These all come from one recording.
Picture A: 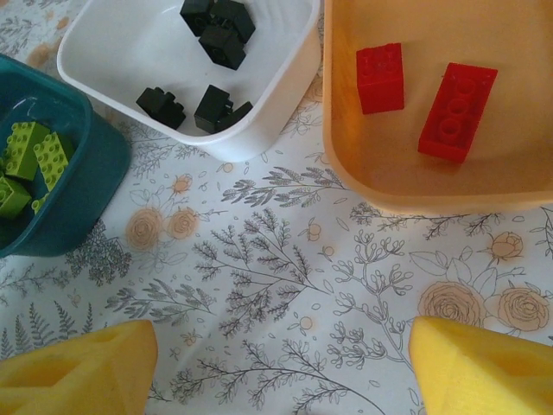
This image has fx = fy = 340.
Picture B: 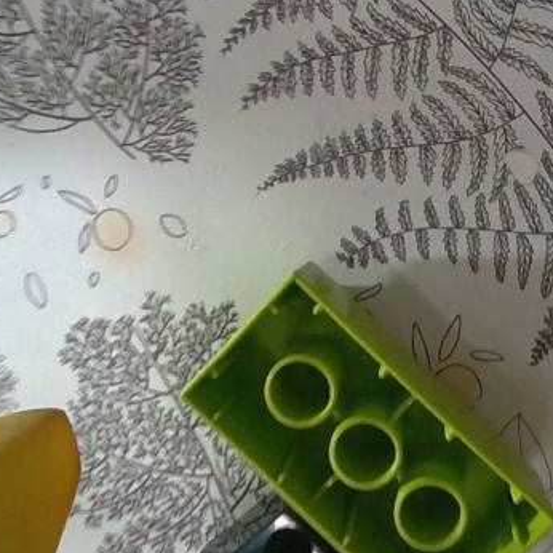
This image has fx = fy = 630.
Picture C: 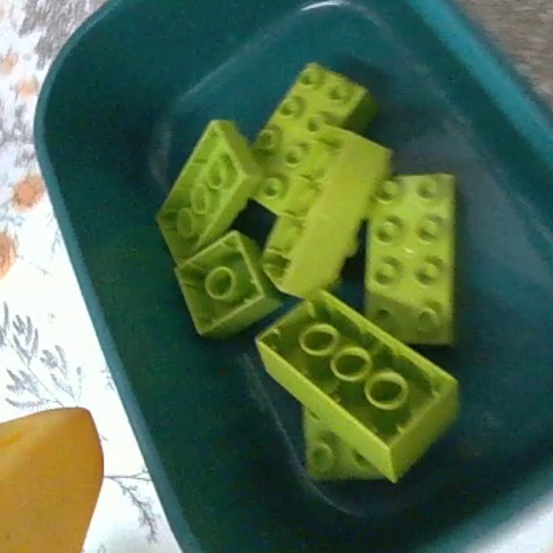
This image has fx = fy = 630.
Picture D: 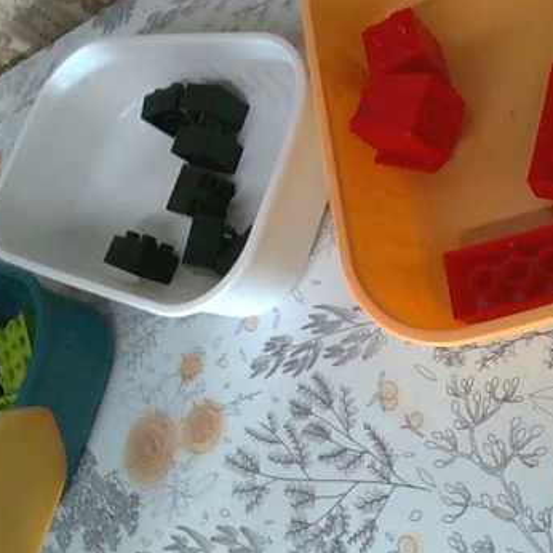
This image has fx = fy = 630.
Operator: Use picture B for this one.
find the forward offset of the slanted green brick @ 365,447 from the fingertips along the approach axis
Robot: 0.6 inches
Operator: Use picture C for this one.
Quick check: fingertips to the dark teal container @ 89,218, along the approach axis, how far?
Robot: 5.9 inches
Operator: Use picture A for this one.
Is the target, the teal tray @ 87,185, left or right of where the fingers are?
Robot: Left
